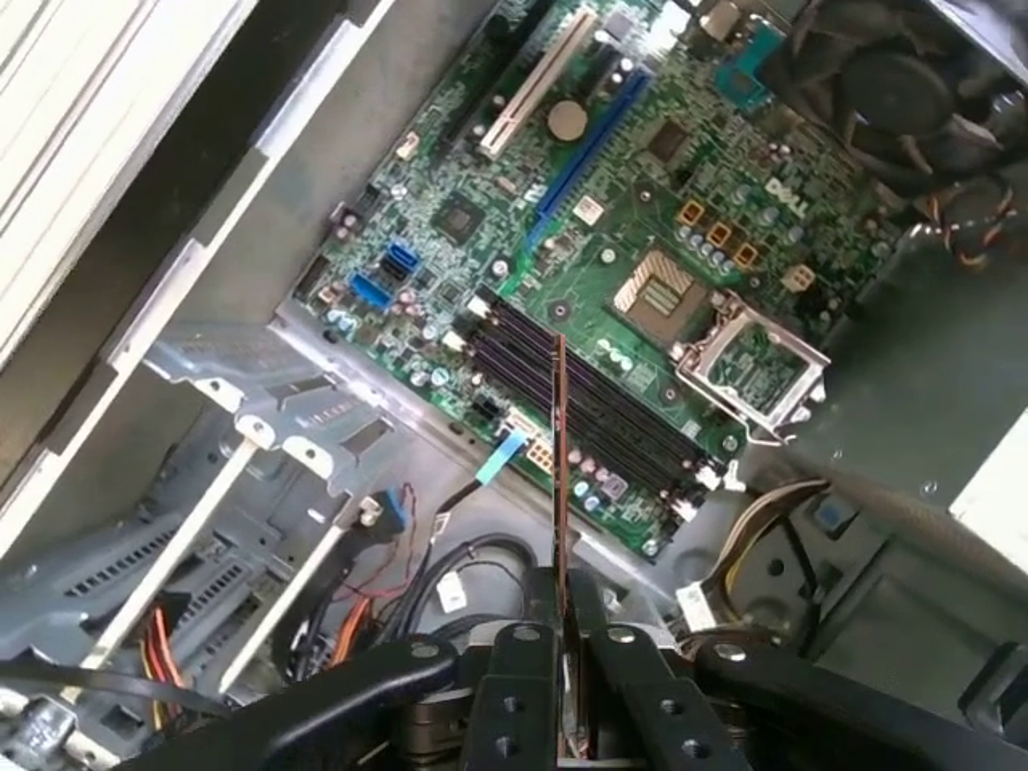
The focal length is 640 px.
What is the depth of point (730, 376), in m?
0.346
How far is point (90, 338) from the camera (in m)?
0.179
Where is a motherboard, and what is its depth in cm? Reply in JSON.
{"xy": [601, 183], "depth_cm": 33.5}
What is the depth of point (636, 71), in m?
0.323
